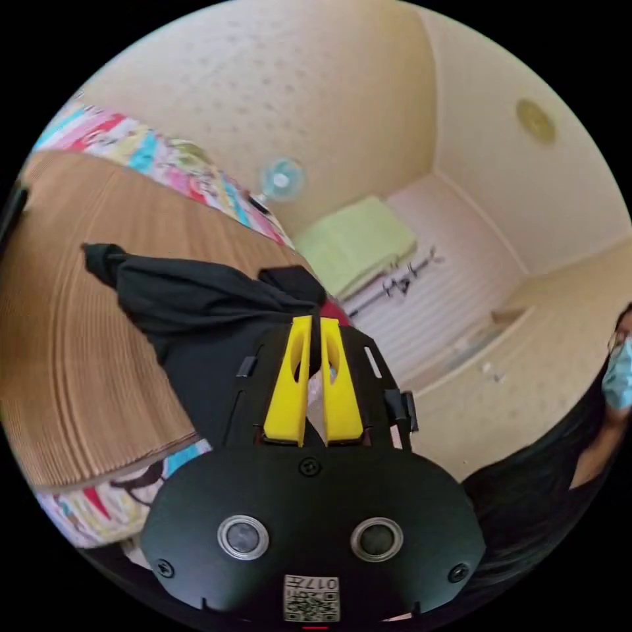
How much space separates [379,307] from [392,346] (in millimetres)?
537

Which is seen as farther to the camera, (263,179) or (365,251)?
(365,251)

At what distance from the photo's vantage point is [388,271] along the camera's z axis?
2225mm

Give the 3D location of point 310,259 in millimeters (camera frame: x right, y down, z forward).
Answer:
(-108, -776, 2221)

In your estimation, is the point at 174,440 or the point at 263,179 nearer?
the point at 174,440

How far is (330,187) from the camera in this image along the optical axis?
1.841 metres

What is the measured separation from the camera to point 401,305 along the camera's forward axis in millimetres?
2250

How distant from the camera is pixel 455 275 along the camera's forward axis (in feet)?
6.525

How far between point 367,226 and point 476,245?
1.542m

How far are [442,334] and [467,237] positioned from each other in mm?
1385

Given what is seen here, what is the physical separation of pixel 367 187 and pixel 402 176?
0.639 metres

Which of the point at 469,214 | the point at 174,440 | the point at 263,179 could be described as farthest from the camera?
the point at 469,214

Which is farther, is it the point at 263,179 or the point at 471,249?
the point at 471,249

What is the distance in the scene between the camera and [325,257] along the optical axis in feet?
7.133

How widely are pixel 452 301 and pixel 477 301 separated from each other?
1.197 feet

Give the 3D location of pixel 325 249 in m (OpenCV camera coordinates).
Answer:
(0.078, -0.880, 2.176)

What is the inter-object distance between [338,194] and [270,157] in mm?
1003

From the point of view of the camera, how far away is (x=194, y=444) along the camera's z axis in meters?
0.215

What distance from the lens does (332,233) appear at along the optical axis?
2.161m

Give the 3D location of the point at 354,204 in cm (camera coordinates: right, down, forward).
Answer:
(46.7, -155.2, 215.3)

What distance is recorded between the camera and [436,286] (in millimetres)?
2088

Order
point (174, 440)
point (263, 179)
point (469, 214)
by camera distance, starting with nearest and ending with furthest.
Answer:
1. point (174, 440)
2. point (263, 179)
3. point (469, 214)

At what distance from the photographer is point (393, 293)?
2277mm
